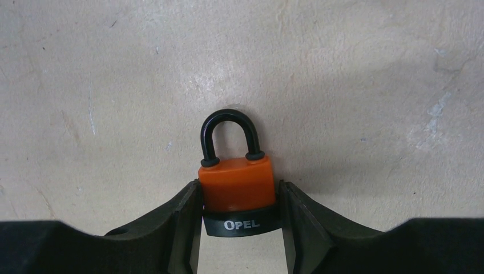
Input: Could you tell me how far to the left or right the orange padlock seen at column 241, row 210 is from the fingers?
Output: 0.1 cm left
